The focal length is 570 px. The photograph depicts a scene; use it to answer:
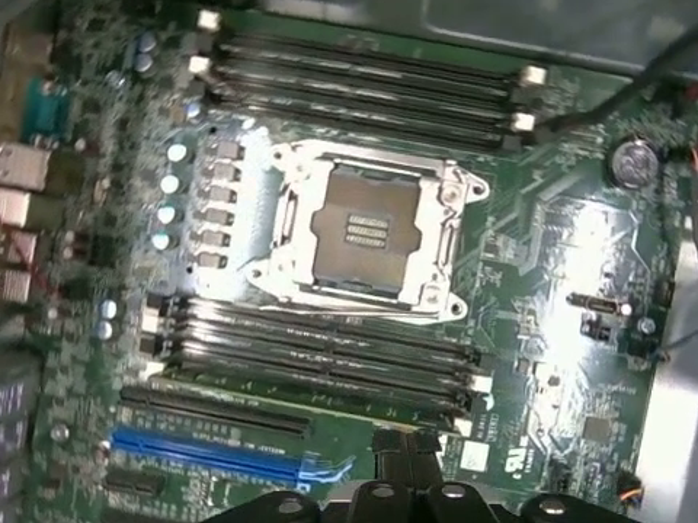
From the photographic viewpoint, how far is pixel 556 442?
10.23 inches

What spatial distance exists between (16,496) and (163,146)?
0.18 meters

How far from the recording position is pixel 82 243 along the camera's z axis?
27.0cm

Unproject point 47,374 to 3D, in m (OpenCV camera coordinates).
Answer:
(-0.146, 0.055, 0.279)

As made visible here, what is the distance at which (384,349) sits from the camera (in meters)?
0.26

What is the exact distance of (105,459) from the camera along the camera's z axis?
0.28 metres

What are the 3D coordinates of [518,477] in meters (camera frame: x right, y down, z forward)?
(0.079, 0.101, 0.261)

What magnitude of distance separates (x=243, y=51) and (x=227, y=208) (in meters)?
0.07

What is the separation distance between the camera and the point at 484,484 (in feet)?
0.86

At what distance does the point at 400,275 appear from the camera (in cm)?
26.3

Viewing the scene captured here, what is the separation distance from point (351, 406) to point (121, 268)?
0.417 ft

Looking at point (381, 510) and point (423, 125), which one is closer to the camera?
point (381, 510)

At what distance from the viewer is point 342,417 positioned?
0.876 feet

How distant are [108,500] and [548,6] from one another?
0.29 metres

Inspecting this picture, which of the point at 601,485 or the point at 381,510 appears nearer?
the point at 381,510

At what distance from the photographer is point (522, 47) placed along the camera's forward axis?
0.26m

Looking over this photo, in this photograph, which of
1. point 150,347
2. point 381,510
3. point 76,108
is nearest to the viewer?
point 381,510

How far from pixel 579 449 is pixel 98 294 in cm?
23.9

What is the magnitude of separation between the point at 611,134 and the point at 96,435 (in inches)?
11.09

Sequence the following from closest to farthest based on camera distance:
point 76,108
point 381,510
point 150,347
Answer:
point 381,510, point 150,347, point 76,108

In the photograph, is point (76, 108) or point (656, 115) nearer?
point (656, 115)

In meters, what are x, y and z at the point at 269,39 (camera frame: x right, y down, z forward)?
(-0.036, -0.102, 0.267)

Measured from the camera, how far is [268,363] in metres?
0.27
